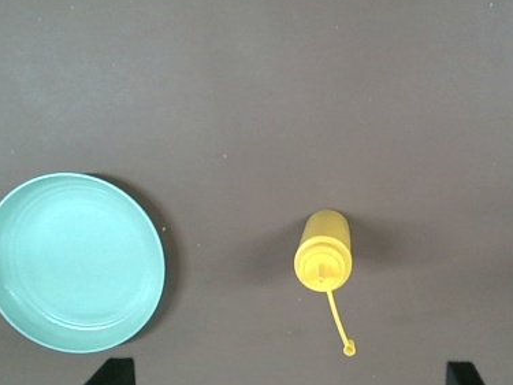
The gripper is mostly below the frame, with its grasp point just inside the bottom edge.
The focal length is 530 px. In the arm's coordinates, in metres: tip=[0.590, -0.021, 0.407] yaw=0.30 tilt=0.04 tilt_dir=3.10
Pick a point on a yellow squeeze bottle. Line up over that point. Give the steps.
Yellow squeeze bottle: at (326, 250)
Where the gripper would land: (330, 196)
Error right in the image: about 0.001 m
Error up in the image: about -0.023 m
Image right, in the arm's axes = (cos(yaw), sin(yaw)) = (cos(0.30), sin(0.30)) = (0.955, 0.296)
Image up, in the arm's axes = (-sin(yaw), cos(yaw)) = (-0.296, 0.955)
Move = error right * image right + error up * image up = 0.001 * (0.955, 0.296) + (-0.023) * (-0.296, 0.955) = (0.008, -0.022) m
Target = tip + move = (0.590, -0.021) + (0.008, -0.022) = (0.598, -0.043) m
Length of the move = sqrt(0.008^2 + (-0.022)^2) = 0.023 m
Lined up before moving (within 0.02 m)? 0.023 >= 0.02, so no
